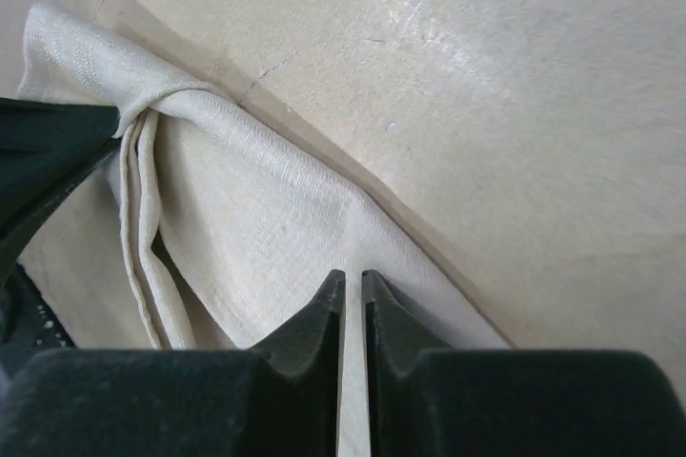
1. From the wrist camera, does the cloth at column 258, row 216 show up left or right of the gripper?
left
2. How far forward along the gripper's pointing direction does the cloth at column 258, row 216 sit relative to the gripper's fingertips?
about 38 millimeters
